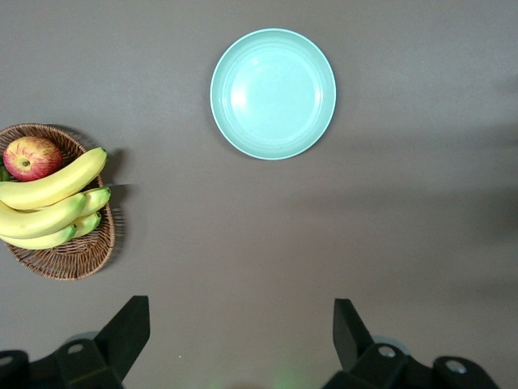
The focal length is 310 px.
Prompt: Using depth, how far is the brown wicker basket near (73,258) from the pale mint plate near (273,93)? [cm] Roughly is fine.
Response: They're about 47 centimetres apart.

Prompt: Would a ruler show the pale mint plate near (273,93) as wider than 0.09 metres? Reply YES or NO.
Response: YES

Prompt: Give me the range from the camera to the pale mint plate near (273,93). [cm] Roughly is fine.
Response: The camera is 51 centimetres from the pale mint plate near (273,93).

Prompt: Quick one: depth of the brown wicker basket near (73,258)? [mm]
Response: Depth: 576 millimetres.

